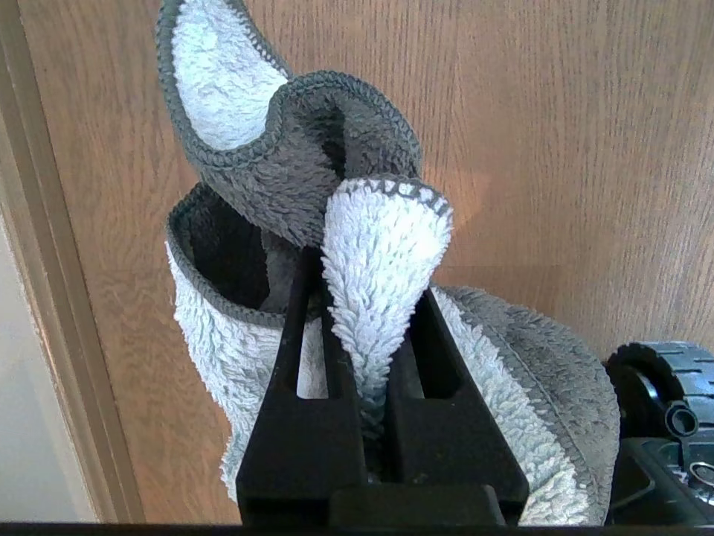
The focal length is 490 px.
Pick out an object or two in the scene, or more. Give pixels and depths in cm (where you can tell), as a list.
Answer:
- fluffy cloth (298, 172)
- floor (581, 150): 47.0 cm
- baseboard (38, 260): 40.4 cm

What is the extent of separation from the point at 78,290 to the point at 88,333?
0.163 ft

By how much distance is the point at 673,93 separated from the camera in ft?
1.494

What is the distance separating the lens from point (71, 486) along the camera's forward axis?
1.575 ft

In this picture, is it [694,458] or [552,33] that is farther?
[552,33]

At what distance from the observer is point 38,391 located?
425 millimetres

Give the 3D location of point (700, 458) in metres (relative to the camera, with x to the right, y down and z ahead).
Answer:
(0.256, 0.143, 0.384)

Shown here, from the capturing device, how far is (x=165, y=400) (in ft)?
1.799

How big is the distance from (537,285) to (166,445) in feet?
1.542

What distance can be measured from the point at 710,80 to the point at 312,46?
0.348 metres

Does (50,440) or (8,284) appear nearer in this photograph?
(8,284)

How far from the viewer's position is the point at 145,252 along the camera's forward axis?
0.473 metres

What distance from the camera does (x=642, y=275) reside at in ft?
1.730

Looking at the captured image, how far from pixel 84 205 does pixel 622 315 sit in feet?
1.859

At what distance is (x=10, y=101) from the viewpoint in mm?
367

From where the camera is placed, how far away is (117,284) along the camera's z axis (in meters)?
0.483

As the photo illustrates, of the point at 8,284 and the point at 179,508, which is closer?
the point at 8,284

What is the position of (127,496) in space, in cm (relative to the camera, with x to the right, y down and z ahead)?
(-29.0, 28.9, 58.1)
